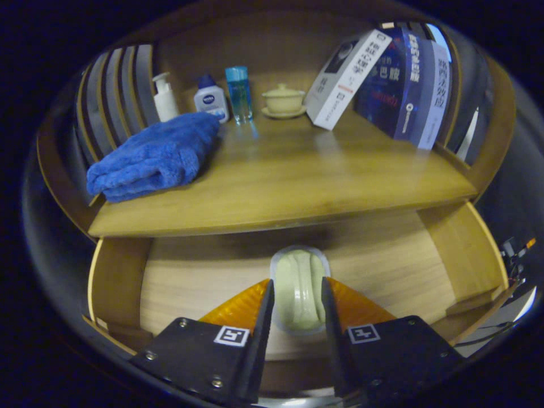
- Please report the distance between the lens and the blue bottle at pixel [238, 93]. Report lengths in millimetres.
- Estimated at 282 mm.
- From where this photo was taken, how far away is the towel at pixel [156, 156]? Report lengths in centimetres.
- That's 15.9 cm.
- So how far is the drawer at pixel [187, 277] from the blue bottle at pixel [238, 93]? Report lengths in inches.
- About 14.1 in.
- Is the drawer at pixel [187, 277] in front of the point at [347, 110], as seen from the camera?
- yep
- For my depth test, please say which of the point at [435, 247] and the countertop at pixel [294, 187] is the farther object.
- It would be the point at [435, 247].
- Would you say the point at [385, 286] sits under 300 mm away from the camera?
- yep
